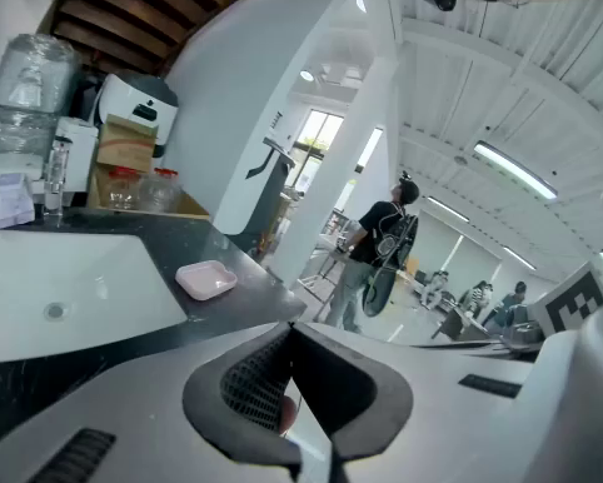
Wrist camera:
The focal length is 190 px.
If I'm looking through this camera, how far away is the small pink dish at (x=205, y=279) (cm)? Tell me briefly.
The camera is separated from the small pink dish at (x=205, y=279) by 41.1 cm.

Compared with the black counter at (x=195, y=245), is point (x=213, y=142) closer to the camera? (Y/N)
N.

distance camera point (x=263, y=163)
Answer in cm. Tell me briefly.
The camera sees point (x=263, y=163) at a depth of 102.0 cm.

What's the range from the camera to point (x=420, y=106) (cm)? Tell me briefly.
Seen from the camera, point (x=420, y=106) lies at a depth of 200.4 cm.

